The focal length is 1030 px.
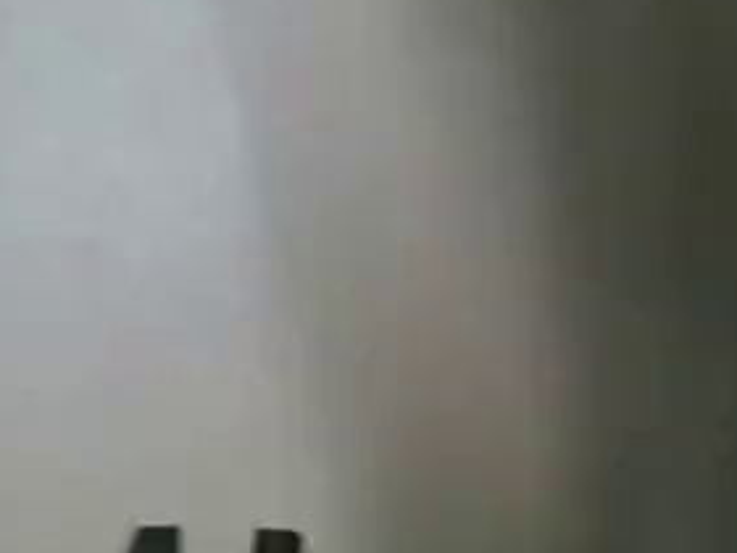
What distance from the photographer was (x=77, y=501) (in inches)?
22.13

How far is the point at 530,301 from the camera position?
1.735ft

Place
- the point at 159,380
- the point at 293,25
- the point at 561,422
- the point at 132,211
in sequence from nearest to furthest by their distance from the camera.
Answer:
the point at 293,25 → the point at 132,211 → the point at 159,380 → the point at 561,422

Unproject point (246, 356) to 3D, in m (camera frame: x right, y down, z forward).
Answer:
(-0.065, 0.041, 0.528)

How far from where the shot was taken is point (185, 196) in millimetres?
484

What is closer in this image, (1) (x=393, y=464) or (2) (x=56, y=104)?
(2) (x=56, y=104)

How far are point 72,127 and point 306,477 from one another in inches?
9.15

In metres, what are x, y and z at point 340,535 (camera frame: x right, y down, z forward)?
(-0.017, 0.148, 0.589)

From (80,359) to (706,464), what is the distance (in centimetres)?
34.8

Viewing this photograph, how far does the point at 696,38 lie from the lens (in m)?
0.474

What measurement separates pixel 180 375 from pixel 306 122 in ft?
0.500

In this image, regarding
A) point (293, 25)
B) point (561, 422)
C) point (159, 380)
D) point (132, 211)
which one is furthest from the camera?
point (561, 422)

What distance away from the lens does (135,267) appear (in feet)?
1.639

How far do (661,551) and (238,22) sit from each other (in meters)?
0.392

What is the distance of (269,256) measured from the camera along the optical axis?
50.3cm

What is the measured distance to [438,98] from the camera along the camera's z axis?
0.474 m

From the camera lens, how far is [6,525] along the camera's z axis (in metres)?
0.566

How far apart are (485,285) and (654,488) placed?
0.168m

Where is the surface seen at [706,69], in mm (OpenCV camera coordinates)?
(154, -95, 481)

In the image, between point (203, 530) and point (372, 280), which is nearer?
point (372, 280)

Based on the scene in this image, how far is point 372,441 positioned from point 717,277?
0.197 m

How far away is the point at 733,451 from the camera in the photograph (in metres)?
0.585

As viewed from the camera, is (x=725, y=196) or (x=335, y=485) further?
(x=335, y=485)
